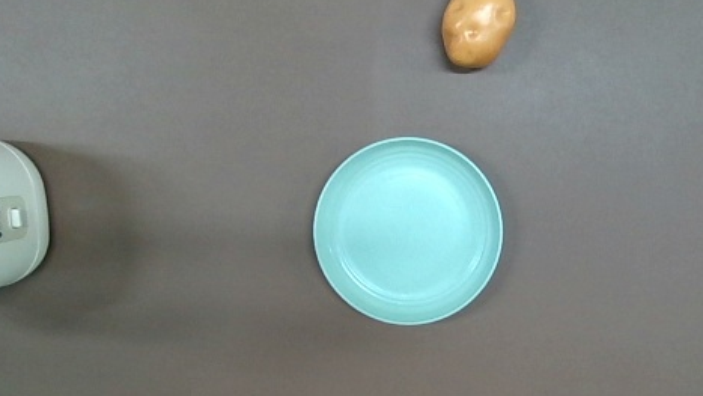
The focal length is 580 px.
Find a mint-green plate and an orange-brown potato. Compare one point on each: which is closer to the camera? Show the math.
Mint-green plate: pixel (408, 231), depth ~ 62.1 cm
Orange-brown potato: pixel (479, 15), depth ~ 53.8 cm
Depths: 53.8 < 62.1
Closer: orange-brown potato
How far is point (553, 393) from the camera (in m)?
0.661
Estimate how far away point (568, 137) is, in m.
0.610
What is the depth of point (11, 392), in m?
0.678
